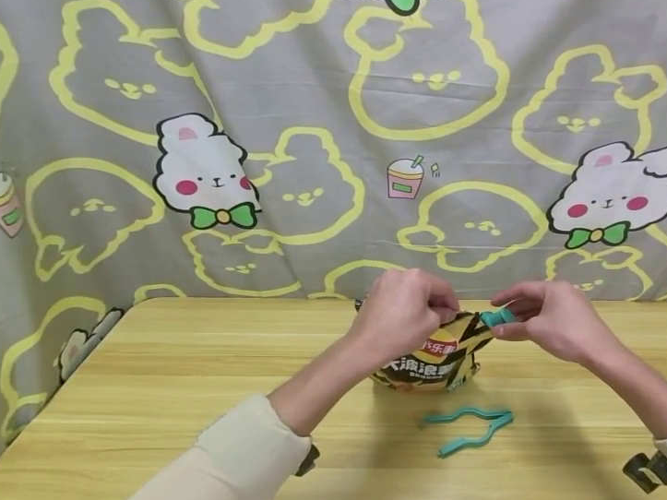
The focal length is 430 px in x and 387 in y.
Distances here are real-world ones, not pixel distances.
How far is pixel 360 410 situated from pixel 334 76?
479 mm

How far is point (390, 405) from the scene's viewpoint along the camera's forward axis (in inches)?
21.87

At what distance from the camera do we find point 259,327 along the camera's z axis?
2.347ft

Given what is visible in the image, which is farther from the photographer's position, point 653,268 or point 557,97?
point 653,268

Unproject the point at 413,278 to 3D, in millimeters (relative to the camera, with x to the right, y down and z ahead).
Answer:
(74, 29, 390)

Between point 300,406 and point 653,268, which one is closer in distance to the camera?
point 300,406

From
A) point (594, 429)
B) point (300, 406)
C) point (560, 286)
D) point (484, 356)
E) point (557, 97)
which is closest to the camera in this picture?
point (300, 406)

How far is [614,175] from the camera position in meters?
0.564

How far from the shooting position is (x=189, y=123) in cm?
62.4

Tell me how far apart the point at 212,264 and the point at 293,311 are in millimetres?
158

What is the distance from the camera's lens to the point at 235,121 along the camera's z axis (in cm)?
57.4

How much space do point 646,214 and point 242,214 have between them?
0.624 m

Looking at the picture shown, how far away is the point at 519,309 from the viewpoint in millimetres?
453

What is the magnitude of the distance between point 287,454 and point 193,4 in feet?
1.642

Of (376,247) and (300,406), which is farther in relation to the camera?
(376,247)

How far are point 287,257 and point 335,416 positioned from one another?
0.287 m

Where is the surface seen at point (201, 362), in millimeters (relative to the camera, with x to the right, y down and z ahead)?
(-185, 181, 664)

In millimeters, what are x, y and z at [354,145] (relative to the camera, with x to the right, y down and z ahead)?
(32, -163, 613)

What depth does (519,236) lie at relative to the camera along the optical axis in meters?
0.646

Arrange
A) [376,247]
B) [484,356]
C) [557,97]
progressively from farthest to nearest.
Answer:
[376,247] > [484,356] > [557,97]

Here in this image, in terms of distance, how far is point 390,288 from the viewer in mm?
389

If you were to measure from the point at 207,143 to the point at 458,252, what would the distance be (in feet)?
1.356

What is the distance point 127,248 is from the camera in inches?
29.97
